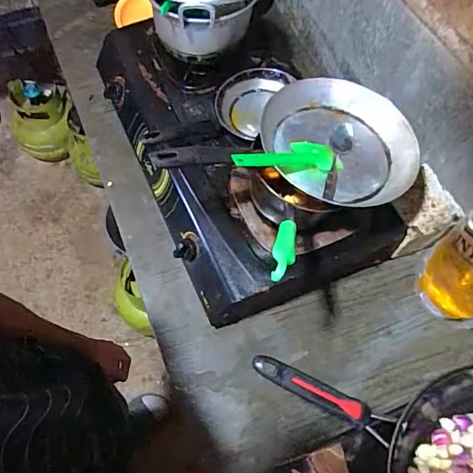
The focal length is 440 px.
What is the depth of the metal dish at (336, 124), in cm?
71.3
